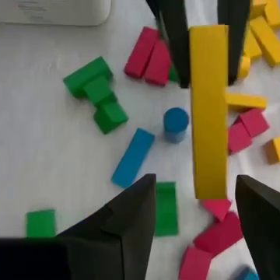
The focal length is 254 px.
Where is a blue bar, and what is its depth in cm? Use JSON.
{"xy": [134, 156], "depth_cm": 31.9}
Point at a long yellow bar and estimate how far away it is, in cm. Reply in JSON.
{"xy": [210, 110], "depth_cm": 11.4}
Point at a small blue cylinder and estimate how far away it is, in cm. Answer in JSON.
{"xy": [175, 123], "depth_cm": 28.1}
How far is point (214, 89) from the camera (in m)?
0.111
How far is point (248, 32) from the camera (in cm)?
36.0
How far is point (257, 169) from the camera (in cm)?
33.2
